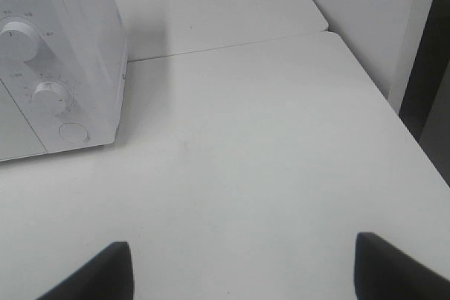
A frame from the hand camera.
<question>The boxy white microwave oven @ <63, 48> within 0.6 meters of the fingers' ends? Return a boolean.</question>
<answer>True</answer>
